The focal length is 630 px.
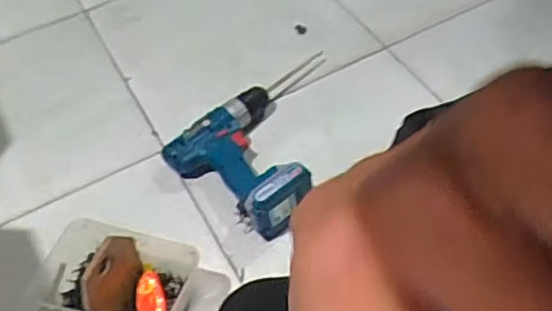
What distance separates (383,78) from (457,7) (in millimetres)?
186

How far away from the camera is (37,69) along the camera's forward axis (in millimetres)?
1077

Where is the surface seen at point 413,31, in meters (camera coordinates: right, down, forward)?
(0.233, -0.209, 1.051)

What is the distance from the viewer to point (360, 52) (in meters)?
1.042

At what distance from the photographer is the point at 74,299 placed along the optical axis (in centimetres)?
76.5

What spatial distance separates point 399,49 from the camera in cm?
103.6

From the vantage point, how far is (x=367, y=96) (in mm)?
1011

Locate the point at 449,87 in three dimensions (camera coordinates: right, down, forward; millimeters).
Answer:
(295, -116, 1059)

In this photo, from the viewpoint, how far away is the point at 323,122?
3.227 ft

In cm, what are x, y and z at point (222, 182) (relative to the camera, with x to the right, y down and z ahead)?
(-7.4, 3.8, 86.8)

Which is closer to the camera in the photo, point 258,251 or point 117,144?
point 258,251

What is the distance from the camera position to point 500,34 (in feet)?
3.546

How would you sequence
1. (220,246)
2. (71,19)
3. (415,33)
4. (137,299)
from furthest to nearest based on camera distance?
1. (71,19)
2. (415,33)
3. (220,246)
4. (137,299)

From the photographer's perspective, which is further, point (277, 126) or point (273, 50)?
point (273, 50)

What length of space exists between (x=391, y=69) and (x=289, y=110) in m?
0.188

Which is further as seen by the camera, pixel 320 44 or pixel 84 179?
pixel 320 44

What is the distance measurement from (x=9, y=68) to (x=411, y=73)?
0.682 m

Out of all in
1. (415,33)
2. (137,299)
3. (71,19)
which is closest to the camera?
(137,299)

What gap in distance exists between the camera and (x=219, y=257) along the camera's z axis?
2.661ft

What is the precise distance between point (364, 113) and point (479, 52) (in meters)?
0.243

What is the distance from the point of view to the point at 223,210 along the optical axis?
840mm

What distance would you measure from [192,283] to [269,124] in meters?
0.289

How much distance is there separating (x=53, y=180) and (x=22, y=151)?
0.216 ft
